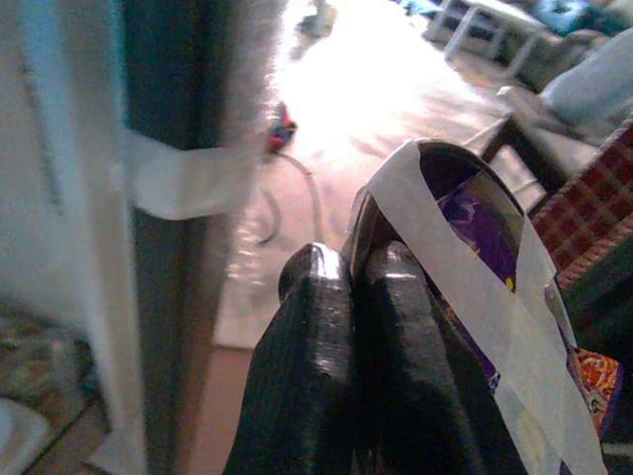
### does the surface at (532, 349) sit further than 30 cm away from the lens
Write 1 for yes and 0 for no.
0

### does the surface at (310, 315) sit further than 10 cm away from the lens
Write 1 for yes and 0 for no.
0

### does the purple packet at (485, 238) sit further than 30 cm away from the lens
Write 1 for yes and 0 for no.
0

